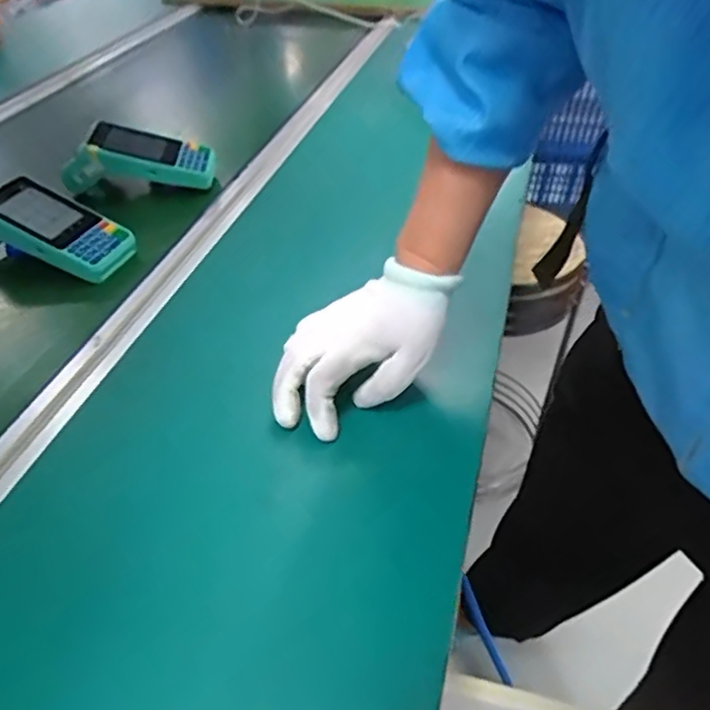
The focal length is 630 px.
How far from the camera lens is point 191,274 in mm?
621

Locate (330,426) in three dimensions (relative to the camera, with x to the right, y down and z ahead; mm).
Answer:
(-19, 52, 450)

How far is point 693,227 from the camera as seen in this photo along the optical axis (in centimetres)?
24.3

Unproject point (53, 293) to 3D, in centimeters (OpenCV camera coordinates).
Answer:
(-29.1, -5.8, 58.7)

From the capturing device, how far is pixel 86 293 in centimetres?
59.9

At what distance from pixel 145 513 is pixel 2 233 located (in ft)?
1.153

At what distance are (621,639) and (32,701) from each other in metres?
0.782

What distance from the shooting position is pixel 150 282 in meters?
0.605

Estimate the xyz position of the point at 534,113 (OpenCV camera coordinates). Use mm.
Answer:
(116, -159, 436)

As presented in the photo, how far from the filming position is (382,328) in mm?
465

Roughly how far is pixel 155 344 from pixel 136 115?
88.6 centimetres

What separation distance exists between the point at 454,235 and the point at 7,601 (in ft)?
1.239

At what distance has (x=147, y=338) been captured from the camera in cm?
54.6

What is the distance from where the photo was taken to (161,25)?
135.3cm

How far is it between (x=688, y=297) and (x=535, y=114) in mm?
163

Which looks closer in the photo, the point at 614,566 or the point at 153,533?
the point at 153,533

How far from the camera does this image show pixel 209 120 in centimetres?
151.9

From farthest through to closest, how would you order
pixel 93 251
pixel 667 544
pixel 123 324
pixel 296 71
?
pixel 296 71 → pixel 667 544 → pixel 93 251 → pixel 123 324

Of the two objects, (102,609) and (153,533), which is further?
(153,533)

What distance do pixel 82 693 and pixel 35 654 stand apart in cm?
3.7

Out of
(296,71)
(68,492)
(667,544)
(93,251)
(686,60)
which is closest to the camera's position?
(686,60)

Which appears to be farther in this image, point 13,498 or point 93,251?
point 93,251

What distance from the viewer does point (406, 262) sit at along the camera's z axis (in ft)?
1.617
